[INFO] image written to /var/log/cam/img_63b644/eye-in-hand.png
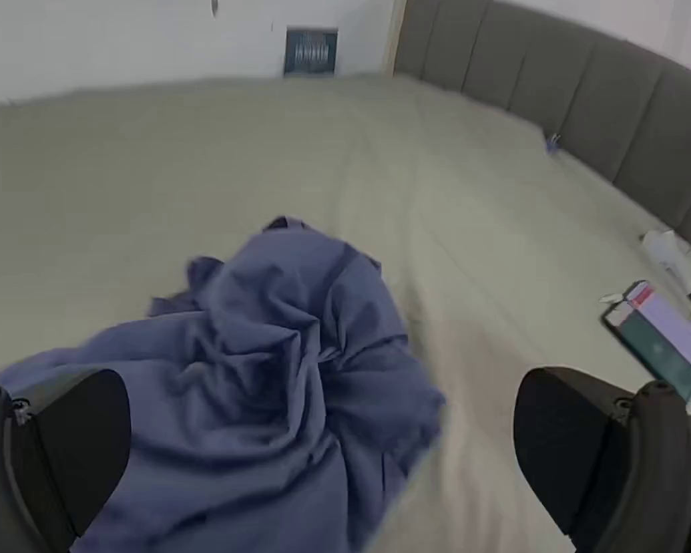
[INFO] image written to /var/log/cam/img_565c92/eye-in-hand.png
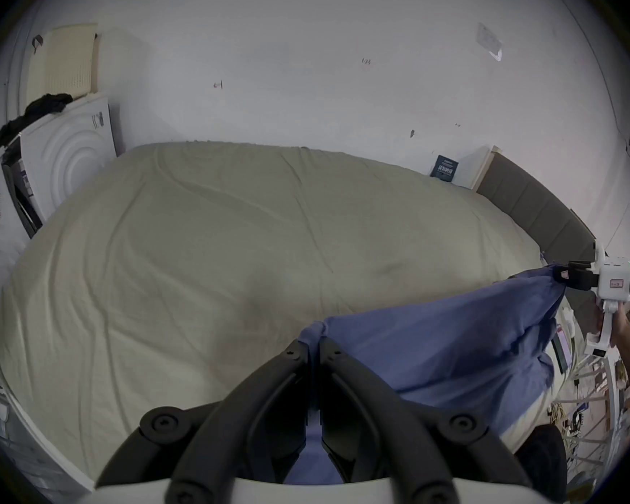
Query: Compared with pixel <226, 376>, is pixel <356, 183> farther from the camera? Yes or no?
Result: yes
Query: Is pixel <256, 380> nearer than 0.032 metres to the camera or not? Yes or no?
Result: no
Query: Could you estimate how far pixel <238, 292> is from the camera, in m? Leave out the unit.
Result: 0.286
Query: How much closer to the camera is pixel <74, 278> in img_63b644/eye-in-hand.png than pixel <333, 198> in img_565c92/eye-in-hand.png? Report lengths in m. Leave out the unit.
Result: 0.218
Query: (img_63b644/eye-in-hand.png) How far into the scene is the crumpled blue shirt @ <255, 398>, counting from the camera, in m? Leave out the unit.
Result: 0.254
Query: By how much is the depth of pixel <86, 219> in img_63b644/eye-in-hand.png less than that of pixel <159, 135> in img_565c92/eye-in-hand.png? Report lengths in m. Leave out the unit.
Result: 0.393
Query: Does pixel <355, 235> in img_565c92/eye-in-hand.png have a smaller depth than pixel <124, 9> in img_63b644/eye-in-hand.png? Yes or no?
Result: yes
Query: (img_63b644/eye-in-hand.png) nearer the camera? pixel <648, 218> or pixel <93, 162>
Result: pixel <93, 162>
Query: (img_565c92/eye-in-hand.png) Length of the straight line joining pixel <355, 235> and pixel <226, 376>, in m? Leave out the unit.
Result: 0.351
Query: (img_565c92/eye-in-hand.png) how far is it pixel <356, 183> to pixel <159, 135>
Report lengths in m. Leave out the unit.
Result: 1.048
